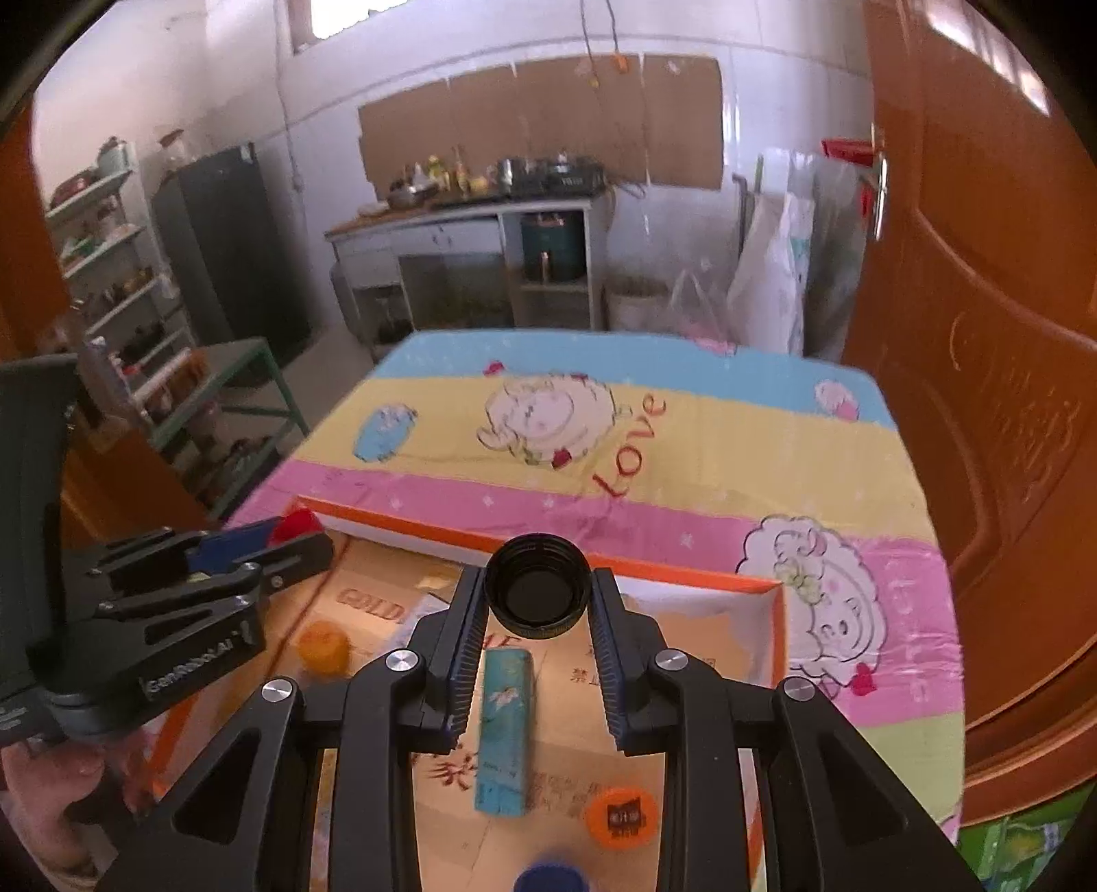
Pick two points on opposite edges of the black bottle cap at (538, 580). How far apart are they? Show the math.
Actual size ≈ 3.0 cm
Edge pixels: (538, 534), (538, 639)
Apparent size = 639 − 534 = 105 px
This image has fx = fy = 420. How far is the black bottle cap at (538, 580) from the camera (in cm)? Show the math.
Depth = focal length × actual size / apparent size = 420 × 3.0 / 105 = 12.0 cm
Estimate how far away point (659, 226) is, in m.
1.611
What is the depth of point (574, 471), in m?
0.288
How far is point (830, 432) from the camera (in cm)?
29.1
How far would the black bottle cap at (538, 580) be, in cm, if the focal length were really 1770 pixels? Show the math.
Depth = focal length × actual size / apparent size = 1770 × 3.0 / 105 = 50.6 cm
